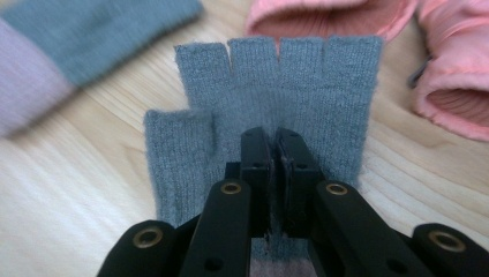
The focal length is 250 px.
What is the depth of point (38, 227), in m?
0.134
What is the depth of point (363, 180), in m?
0.148
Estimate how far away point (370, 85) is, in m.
0.121
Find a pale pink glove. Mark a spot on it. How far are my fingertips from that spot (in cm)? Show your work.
Where the fingertips would meet: pixel (263, 152), depth ≈ 11.2 cm
Pale pink glove: pixel (290, 19), depth ≈ 15.1 cm
Forward = object depth − fingertip depth = 15.1 − 11.2 = 3.9 cm
Right of the fingertips ≈ 1.9 cm
Down from the fingertips ≈ -7.9 cm
Distance = √(forward² + right² + down²) = √(3.9² + 1.9² + (-7.9)²) = 9.0 cm
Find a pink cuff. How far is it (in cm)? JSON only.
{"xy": [35, 85], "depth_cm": 14.4}
